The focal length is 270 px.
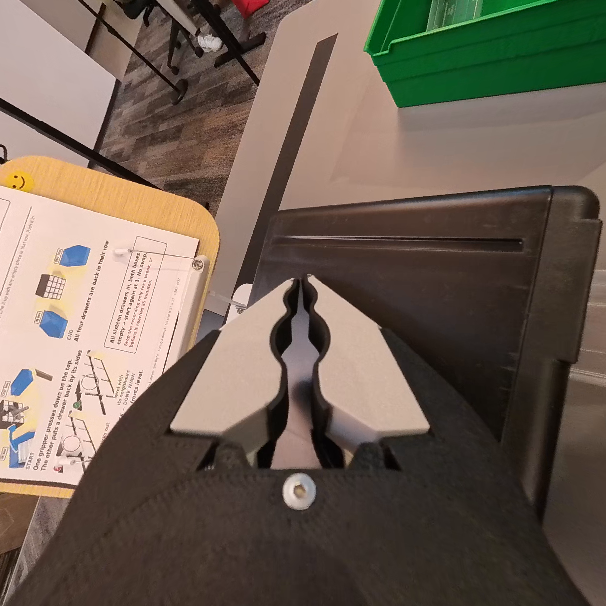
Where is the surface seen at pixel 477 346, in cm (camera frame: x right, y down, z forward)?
(6.9, 1.7, 10.5)

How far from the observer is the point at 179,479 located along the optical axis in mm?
53

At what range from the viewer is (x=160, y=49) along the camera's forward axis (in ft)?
10.131

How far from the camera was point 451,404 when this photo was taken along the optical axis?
6.9cm

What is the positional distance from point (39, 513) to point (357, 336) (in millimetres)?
3630

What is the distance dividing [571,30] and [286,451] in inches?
16.35

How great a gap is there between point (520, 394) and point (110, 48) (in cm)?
560.2

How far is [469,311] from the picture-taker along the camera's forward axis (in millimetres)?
109

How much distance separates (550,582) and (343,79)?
61.6 centimetres

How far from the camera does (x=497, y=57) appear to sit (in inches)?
11.11

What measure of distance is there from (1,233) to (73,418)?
0.202 m

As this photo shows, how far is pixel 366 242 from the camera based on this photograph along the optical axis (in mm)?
143

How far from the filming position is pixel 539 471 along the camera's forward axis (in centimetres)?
8.9

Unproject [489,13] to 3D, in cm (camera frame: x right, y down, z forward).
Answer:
(24.3, -37.7, 35.4)

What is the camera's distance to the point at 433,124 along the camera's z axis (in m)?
0.364

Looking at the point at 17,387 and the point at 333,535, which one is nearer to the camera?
the point at 333,535

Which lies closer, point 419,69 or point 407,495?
point 407,495

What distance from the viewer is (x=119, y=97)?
357.5cm

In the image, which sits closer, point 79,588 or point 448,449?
point 79,588

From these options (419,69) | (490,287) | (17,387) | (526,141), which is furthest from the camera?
(419,69)

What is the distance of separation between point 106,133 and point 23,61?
2.796ft

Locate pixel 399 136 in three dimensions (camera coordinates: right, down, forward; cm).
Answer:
(14.0, -24.0, 38.9)

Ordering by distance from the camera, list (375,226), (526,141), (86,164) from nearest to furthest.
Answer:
(375,226) → (526,141) → (86,164)
